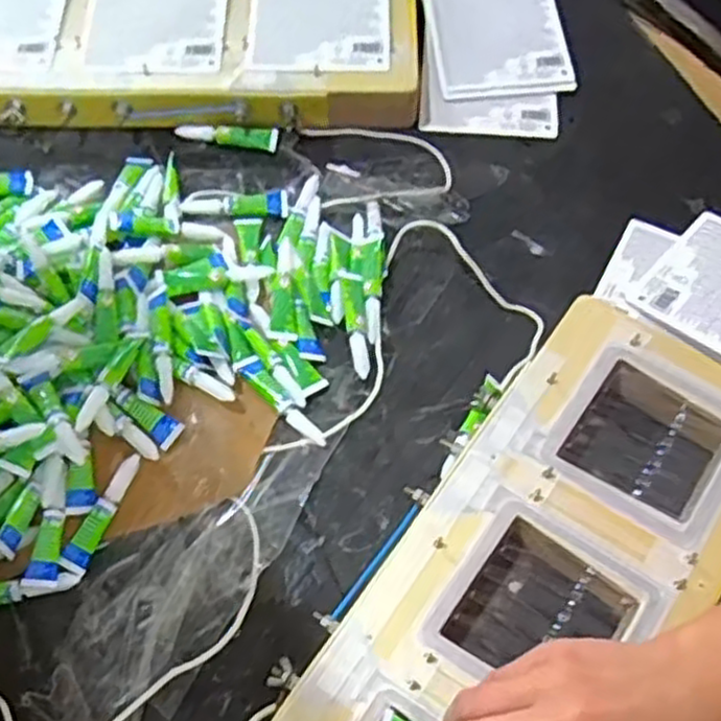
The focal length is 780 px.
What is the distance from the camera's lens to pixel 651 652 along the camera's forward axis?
1.160ft

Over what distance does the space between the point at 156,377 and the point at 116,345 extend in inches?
1.39

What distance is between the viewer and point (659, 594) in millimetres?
431

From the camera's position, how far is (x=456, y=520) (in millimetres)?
456

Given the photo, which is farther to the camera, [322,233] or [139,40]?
[139,40]

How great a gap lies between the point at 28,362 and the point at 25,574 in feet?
0.449

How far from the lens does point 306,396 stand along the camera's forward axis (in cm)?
53.4

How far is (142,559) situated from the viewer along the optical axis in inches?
18.86

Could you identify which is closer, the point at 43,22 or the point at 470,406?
the point at 470,406

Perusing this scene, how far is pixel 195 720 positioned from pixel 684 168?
55.6 centimetres

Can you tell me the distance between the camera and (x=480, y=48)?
0.719 m

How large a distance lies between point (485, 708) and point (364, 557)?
16.0cm

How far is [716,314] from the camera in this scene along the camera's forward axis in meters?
0.569

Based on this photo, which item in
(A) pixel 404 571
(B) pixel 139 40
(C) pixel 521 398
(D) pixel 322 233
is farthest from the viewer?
(B) pixel 139 40

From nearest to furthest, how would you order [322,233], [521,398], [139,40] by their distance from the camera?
1. [521,398]
2. [322,233]
3. [139,40]

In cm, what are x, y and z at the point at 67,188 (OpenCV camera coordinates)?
(-23.5, -13.3, 64.8)

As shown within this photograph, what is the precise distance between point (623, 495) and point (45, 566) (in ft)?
1.170

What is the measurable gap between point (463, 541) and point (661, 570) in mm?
116

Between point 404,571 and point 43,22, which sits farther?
point 43,22

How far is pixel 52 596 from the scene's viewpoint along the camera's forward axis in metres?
0.464

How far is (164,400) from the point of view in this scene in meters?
0.521

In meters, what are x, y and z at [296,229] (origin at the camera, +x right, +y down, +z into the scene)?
(-0.049, -0.096, 0.613)

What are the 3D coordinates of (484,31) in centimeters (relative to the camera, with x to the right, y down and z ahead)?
(10.9, -28.2, 72.9)
